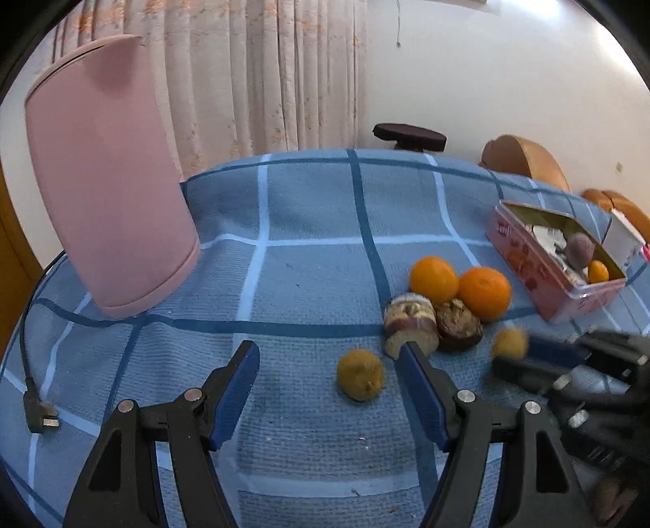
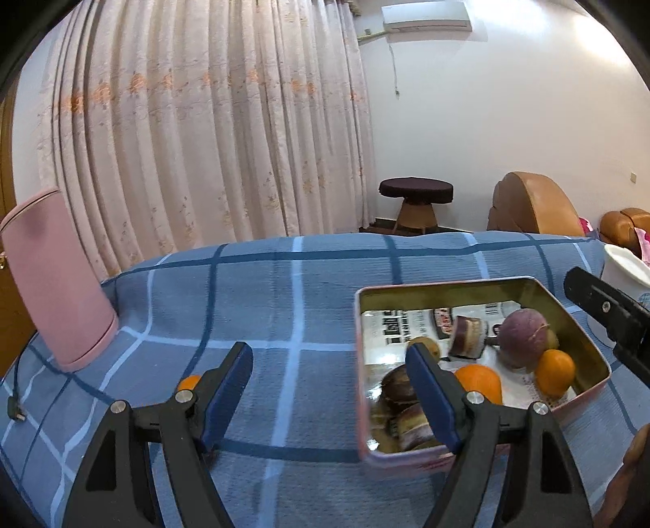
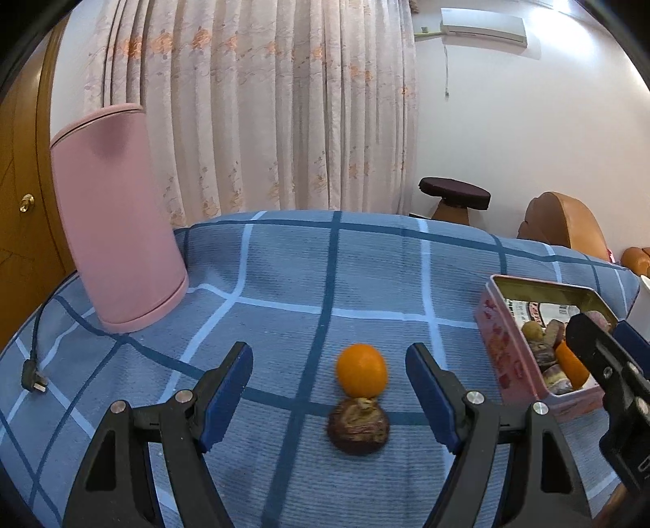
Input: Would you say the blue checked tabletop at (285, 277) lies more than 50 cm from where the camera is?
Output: no
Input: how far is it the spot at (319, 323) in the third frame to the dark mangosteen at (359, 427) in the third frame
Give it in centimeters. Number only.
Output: 11.6
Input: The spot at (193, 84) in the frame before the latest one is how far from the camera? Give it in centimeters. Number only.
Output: 72.6
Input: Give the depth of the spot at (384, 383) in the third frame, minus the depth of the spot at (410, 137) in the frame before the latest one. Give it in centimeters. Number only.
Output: -184.1
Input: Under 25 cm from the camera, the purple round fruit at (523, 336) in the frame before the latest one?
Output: yes
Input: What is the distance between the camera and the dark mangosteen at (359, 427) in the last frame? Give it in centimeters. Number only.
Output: 12.5
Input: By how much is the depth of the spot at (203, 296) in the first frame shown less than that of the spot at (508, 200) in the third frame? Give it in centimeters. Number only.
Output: 165.8
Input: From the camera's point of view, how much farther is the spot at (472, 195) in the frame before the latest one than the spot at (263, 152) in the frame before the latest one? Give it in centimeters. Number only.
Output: 87.4
